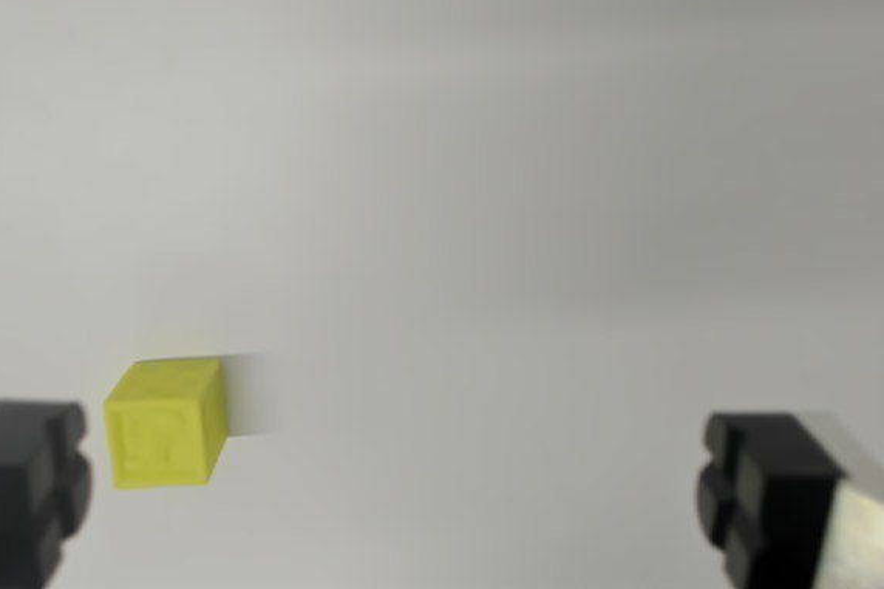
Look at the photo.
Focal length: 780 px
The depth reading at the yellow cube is 44.4cm.
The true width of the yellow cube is 7.0cm.
